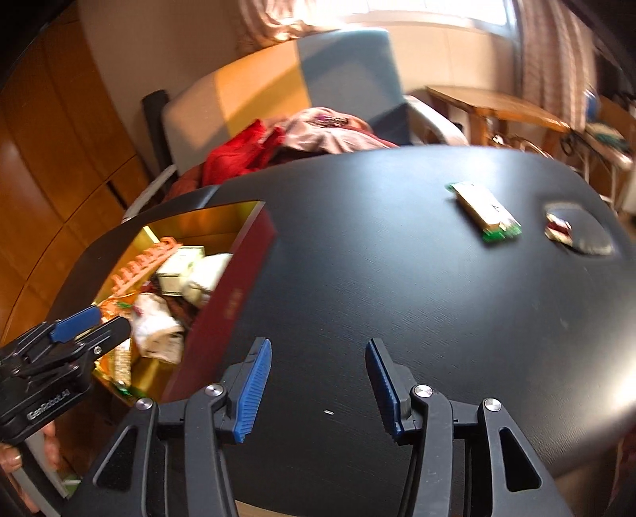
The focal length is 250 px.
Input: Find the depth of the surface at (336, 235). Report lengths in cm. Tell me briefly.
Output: It's about 29.6 centimetres away.
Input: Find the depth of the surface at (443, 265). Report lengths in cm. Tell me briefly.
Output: It's about 22.8 centimetres away.
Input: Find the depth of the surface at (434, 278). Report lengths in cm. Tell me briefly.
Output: It's about 22.2 centimetres away.
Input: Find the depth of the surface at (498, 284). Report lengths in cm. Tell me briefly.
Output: It's about 19.5 centimetres away.
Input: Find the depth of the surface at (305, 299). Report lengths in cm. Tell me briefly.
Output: It's about 24.6 centimetres away.
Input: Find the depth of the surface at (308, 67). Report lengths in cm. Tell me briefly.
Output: It's about 68.3 centimetres away.
